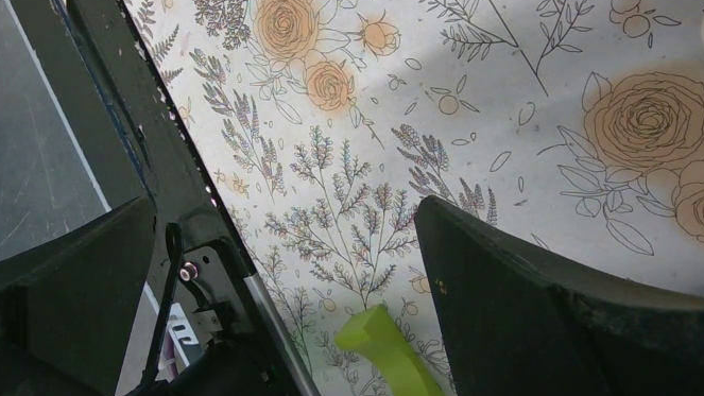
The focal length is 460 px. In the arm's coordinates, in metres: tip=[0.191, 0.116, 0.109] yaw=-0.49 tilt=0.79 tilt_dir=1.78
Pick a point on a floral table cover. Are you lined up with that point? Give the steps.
Floral table cover: pixel (419, 44)
Where the gripper would land if lowered straight down: (401, 134)
Error right in the picture ~ 0.006 m
Error up in the picture ~ 0.045 m
Picture right, in the arm's axes = (cos(yaw), sin(yaw)) = (cos(-0.49), sin(-0.49)) = (0.882, -0.471)
Picture up, in the arm's axes = (-sin(yaw), cos(yaw)) = (0.471, 0.882)
Move = error right * picture right + error up * picture up = 0.006 * (0.882, -0.471) + 0.045 * (0.471, 0.882) = (0.026, 0.037) m
New position = tip + move = (0.191, 0.116) + (0.026, 0.037) = (0.217, 0.153) m
Length of the move = sqrt(0.026**2 + 0.037**2) = 0.045 m
Lined up (within 0.02 m)? 0.045 >= 0.02, so no
